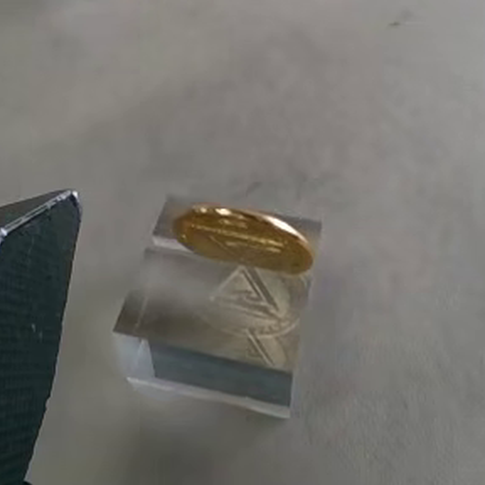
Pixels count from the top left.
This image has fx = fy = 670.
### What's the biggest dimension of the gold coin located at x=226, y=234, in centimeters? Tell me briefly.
around 2.5 cm

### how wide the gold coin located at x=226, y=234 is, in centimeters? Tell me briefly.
Something like 1.0 cm.

